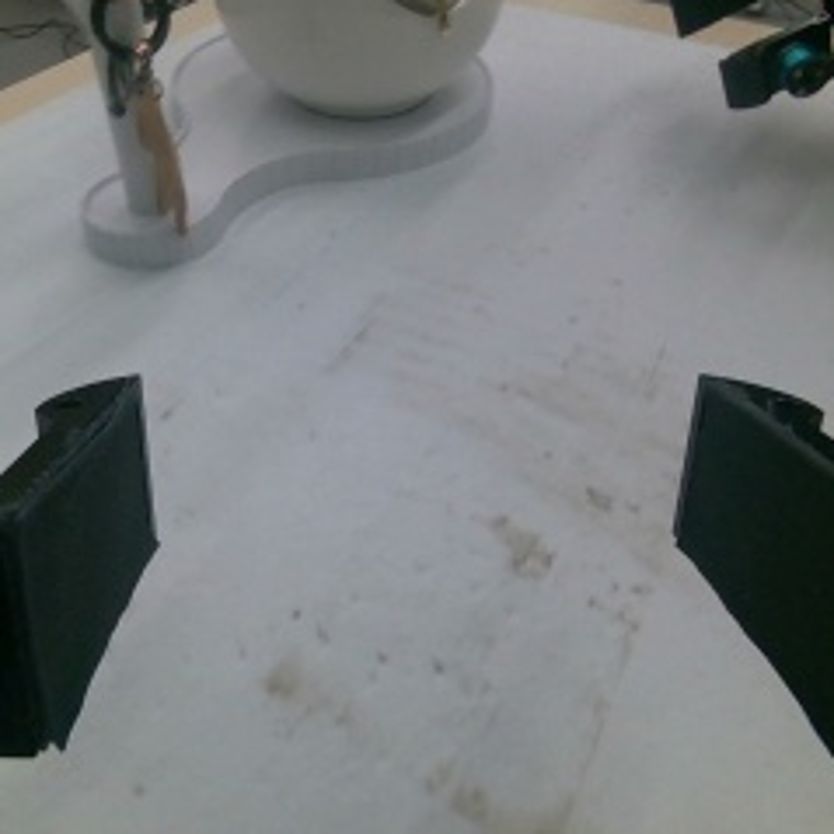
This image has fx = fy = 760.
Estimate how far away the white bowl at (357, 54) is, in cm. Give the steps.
Real size ≈ 10.4 cm
Opposite edges: (242, 57), (472, 57)
Size in pixels = 472 − 242 = 230 px
Distance = focal length × real size ÷ size in pixels = 760 × 10.4 ÷ 230 = 34.4 cm
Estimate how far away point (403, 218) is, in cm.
32.8
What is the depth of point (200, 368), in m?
0.26
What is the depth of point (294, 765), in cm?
17.2
